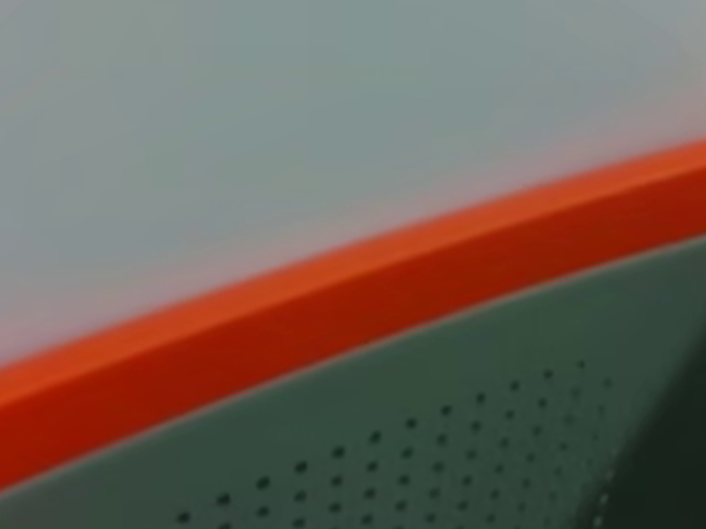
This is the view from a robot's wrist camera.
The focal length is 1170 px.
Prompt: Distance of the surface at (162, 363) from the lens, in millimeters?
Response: It's 226 mm away.

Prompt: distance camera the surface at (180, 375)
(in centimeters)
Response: 22.9 cm or so.

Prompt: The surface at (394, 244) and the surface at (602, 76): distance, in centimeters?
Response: Best guess: 6.3 cm.

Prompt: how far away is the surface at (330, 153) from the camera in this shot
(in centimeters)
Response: Somewhere near 23.8 cm.

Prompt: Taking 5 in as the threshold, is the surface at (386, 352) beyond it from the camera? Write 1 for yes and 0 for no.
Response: 1

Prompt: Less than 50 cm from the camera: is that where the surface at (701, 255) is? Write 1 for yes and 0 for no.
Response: 1

